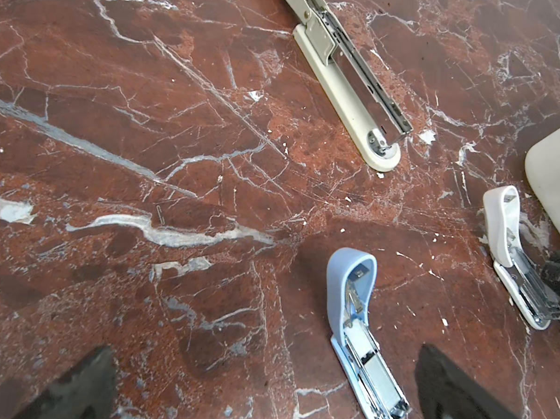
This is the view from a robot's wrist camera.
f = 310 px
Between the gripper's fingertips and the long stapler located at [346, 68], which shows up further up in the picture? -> The long stapler located at [346, 68].
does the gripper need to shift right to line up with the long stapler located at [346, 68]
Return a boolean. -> True
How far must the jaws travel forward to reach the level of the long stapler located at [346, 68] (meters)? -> 0.222 m.
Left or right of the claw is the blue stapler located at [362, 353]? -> Right.
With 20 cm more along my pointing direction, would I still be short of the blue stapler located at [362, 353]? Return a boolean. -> False
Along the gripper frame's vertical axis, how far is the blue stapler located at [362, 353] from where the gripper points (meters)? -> 0.083 m down.
